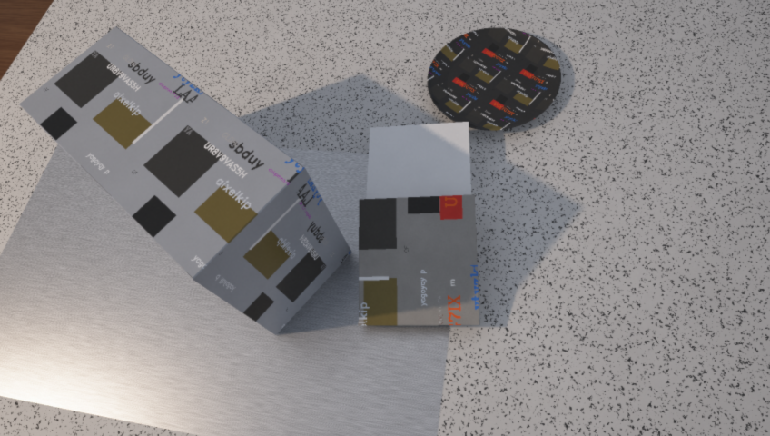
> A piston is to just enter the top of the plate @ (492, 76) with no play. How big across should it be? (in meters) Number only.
0.14
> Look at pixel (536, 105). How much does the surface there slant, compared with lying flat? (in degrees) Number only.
21
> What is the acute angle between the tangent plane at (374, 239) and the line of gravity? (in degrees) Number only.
75
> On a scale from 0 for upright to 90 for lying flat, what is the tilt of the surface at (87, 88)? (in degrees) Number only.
90
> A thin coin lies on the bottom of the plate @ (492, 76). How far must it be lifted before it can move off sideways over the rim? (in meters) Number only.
0.01
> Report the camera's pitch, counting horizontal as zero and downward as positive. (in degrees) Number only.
63
